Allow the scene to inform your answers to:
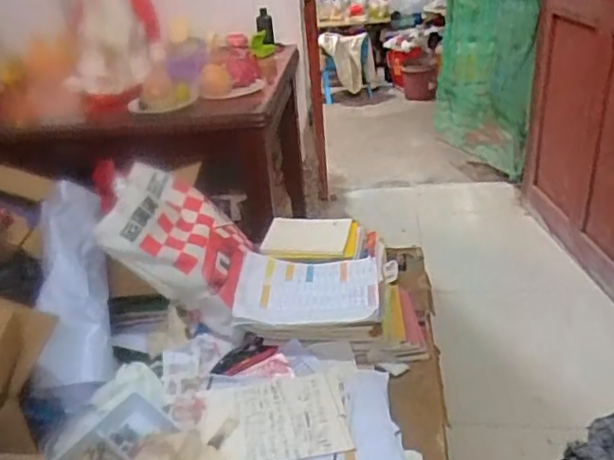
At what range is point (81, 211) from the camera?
1404mm

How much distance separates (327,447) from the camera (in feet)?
3.48

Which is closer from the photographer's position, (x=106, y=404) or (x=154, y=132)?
(x=106, y=404)

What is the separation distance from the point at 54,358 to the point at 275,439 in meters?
0.46

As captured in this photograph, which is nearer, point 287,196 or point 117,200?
point 117,200

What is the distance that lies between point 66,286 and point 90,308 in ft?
0.23

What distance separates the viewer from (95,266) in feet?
4.33

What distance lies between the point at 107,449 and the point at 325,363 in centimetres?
44.8

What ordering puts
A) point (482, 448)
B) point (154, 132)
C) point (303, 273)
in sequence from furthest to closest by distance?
point (154, 132) → point (482, 448) → point (303, 273)

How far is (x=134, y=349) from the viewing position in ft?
4.43

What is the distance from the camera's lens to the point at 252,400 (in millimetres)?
1167

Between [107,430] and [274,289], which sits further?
[274,289]

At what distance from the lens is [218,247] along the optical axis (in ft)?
4.51

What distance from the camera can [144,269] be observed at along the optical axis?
4.238 ft

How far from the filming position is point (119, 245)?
1283 millimetres

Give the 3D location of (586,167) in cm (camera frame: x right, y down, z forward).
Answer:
(106.6, -24.1, 239.3)

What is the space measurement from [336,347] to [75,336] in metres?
0.54

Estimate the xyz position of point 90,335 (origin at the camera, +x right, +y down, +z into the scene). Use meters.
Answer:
(-0.456, 0.222, 1.252)

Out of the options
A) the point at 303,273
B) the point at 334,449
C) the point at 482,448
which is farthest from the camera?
the point at 482,448

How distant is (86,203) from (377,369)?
30.27 inches

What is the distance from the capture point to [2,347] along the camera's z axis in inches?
43.28

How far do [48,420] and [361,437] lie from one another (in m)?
0.60

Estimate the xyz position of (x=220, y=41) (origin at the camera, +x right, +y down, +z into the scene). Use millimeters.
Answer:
(-381, -829, 2646)
